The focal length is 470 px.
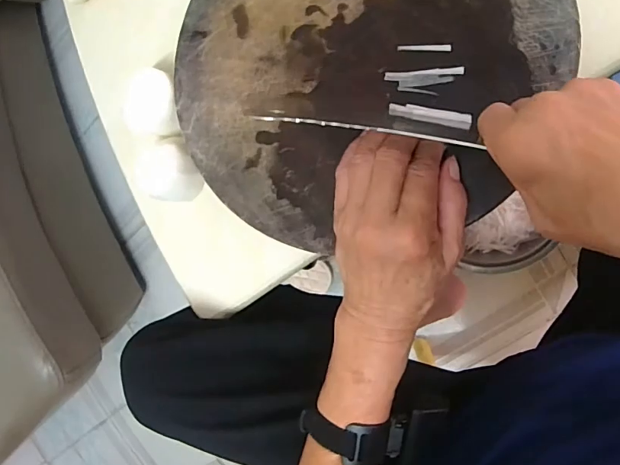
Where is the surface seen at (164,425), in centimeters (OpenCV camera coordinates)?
(-13.9, 16.6, 38.2)

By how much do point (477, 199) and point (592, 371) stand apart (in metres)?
0.169

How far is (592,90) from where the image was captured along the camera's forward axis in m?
0.175

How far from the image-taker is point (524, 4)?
267 mm

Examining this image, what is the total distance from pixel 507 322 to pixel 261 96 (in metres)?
0.638

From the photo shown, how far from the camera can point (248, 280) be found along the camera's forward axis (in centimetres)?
41.6

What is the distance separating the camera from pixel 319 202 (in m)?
0.338

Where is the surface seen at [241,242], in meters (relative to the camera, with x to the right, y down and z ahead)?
(-0.061, 0.009, 0.411)

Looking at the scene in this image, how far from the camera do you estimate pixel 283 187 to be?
34.6 cm

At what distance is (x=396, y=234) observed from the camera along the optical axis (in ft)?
0.856

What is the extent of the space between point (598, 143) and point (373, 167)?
0.135m

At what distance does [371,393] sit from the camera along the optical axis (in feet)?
1.001

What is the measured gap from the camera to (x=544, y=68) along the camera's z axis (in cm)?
26.8

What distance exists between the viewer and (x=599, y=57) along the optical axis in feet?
0.939

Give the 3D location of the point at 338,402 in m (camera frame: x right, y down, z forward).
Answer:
(0.016, 0.117, 0.311)
